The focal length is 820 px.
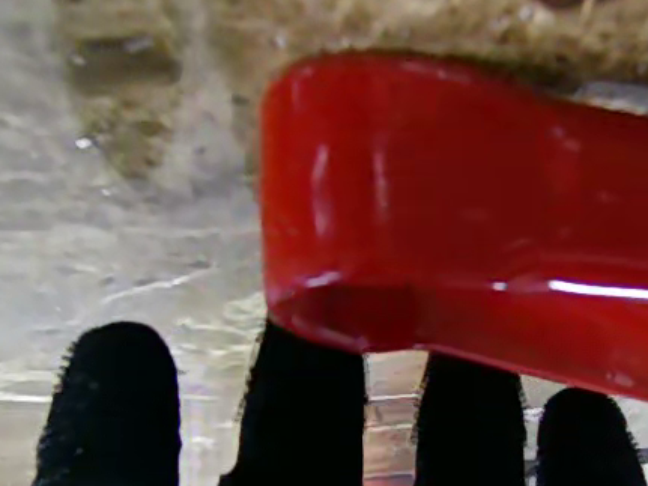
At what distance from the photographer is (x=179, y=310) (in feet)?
0.557

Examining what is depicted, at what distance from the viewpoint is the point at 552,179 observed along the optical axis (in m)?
0.079

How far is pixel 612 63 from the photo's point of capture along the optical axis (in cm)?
8.5

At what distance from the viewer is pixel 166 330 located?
7.13 inches

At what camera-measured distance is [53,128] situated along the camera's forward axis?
103mm

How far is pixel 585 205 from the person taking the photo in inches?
3.13

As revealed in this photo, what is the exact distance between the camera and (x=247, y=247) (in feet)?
0.444

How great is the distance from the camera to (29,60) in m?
0.091
